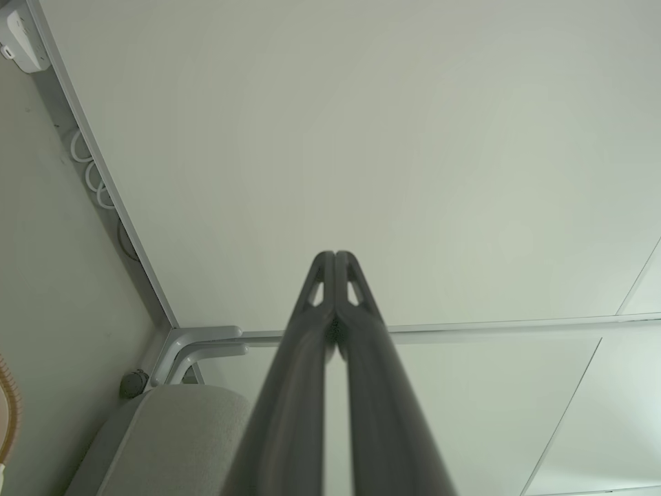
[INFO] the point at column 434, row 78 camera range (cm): 53.8
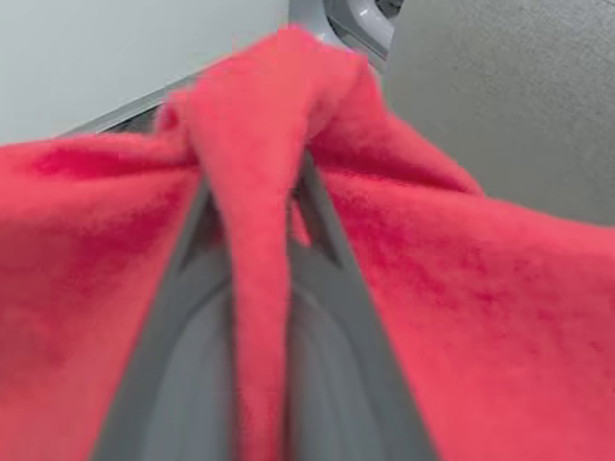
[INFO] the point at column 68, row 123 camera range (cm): 67.3
